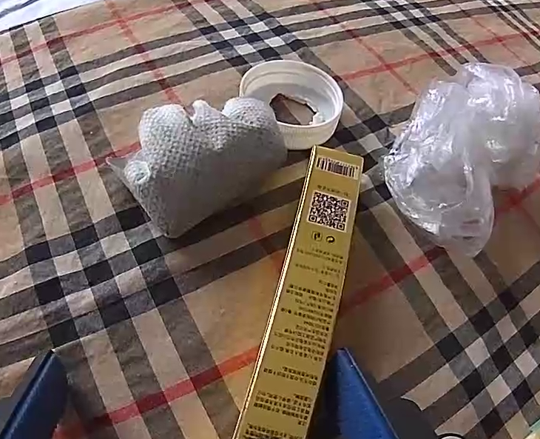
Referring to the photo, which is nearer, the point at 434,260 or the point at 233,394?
the point at 233,394

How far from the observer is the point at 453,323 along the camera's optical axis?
0.14m

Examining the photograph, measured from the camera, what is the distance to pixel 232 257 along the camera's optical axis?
5.45 inches

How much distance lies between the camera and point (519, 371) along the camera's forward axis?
0.424 feet

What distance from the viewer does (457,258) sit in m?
0.15

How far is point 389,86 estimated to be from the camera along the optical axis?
0.638 ft

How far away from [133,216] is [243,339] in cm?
5.3

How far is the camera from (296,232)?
0.13 meters

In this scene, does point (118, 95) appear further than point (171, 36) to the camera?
No

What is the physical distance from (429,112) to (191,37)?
0.12m

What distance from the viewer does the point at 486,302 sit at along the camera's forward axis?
0.14 m

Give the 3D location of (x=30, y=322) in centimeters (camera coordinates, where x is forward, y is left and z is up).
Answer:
(11.8, 6.9, -3.0)

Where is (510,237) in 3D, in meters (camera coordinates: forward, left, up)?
(0.158, -0.093, -0.006)

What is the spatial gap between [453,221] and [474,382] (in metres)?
0.05

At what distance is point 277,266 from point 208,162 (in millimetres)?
38

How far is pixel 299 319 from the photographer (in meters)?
0.12

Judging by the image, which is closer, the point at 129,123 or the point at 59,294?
the point at 59,294
